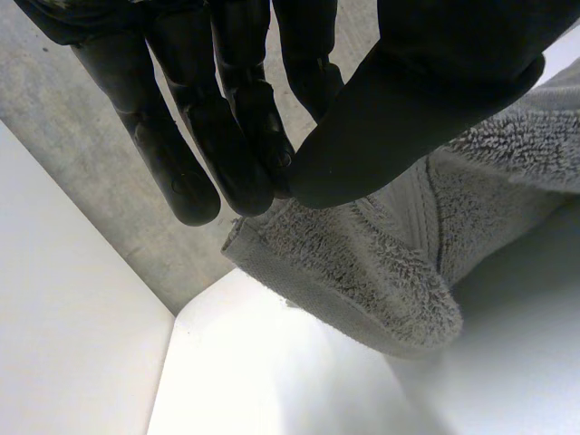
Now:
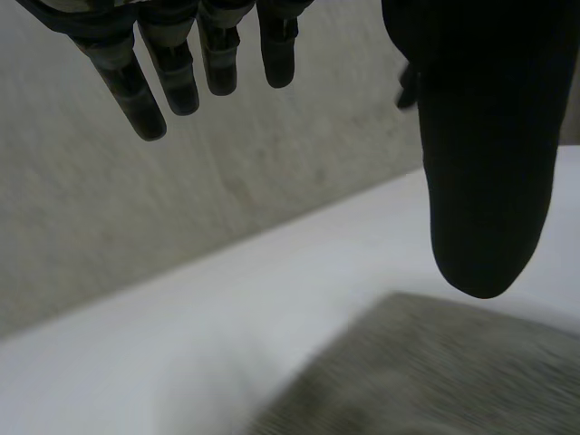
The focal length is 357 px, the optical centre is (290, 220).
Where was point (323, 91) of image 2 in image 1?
out of view
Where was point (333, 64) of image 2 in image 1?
out of view
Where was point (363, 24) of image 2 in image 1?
out of view
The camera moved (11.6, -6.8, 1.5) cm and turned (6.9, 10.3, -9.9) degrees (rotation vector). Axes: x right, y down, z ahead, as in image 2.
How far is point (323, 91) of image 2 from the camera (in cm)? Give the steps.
In image 1: out of view, so can't triangulate
Estimated depth ≈ 69.9 cm
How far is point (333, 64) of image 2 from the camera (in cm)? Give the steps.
In image 1: out of view, so can't triangulate
Estimated depth ≈ 69.7 cm
